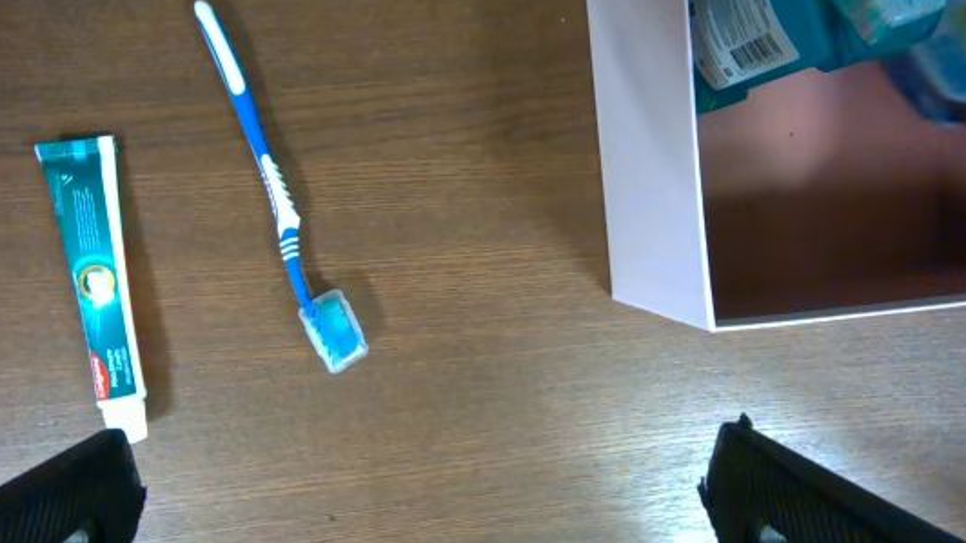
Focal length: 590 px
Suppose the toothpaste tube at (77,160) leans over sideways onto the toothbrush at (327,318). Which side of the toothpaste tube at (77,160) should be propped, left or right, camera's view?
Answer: Right.
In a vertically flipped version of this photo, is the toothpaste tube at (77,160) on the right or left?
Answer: Left.
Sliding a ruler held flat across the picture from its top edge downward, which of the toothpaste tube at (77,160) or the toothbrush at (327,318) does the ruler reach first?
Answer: The toothpaste tube.
